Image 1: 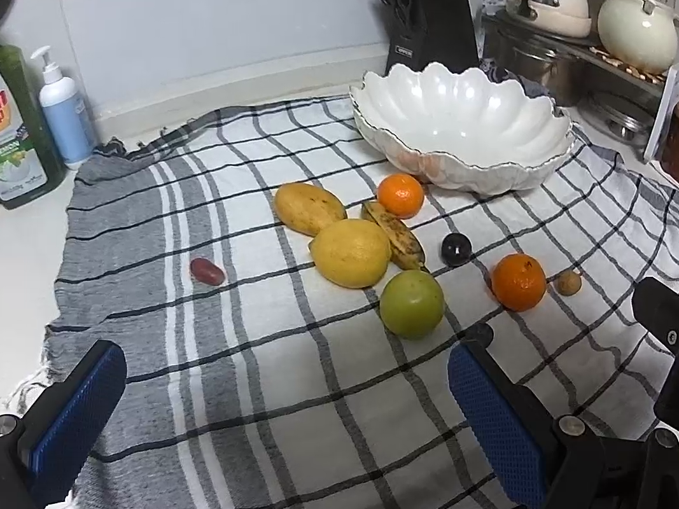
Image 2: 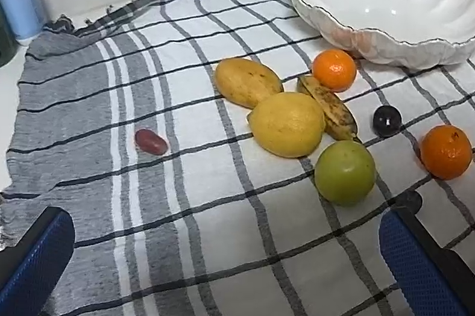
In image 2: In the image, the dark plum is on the right.
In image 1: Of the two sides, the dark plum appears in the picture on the right.
